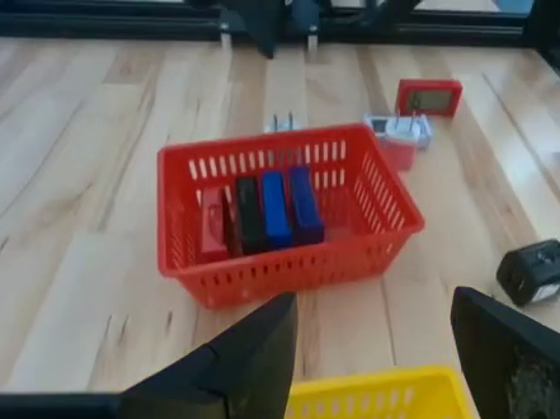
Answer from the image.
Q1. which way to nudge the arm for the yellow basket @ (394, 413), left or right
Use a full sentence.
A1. Relative to the end effector, the yellow basket falls on the right.

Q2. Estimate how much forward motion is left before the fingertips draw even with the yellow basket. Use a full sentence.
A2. Along where the gripper points, the separation between its tips and the yellow basket is 63 mm.

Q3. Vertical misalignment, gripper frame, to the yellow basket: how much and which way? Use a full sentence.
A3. The TCP, moving up or down in the tool frame to center on the yellow basket, needs to go 97 mm down.

